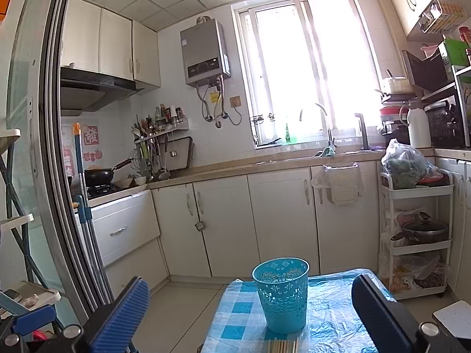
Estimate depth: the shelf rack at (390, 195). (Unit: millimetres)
Roughly 986 millimetres.

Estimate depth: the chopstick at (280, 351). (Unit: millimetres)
Roughly 481 millimetres.

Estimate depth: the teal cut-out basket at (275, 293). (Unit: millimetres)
Roughly 510 millimetres.

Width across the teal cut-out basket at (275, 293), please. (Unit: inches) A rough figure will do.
4 inches wide.

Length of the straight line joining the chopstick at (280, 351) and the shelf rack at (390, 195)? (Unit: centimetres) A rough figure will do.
Close to 85 centimetres.

